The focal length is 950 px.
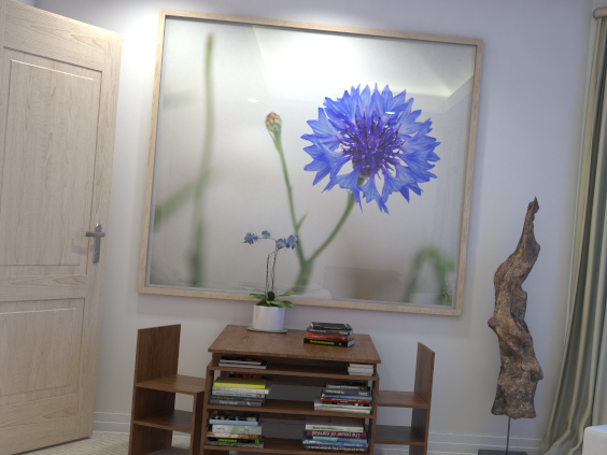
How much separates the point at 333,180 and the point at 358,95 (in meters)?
0.46

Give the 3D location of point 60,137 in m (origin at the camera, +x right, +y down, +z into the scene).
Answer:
(-1.12, -0.42, 4.56)

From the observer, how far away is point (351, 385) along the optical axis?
416cm

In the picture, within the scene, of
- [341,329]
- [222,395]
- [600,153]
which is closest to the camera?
[222,395]

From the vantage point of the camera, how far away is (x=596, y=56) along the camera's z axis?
4.89 meters

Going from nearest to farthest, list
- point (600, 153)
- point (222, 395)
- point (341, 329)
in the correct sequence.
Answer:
point (222, 395) < point (341, 329) < point (600, 153)

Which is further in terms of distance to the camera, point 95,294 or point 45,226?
point 95,294

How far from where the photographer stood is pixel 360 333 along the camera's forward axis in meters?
4.99

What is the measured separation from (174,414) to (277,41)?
1.96 meters

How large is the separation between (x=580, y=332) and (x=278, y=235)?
1.66 meters

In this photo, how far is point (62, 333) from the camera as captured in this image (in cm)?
466

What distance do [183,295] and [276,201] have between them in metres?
0.68

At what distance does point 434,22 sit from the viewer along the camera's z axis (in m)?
4.99

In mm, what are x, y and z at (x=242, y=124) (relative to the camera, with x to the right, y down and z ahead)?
(-310, -534, 4993)

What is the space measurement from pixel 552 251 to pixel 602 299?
1.28 ft

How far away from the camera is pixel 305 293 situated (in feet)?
16.4

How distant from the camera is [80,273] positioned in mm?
4738

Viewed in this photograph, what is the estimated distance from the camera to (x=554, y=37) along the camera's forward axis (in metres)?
4.98

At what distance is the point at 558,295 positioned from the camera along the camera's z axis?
499cm

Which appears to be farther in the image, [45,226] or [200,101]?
[200,101]

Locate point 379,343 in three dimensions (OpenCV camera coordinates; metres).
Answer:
(0.40, 0.61, 5.01)

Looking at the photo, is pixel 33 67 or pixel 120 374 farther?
pixel 120 374

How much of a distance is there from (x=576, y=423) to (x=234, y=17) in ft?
9.02
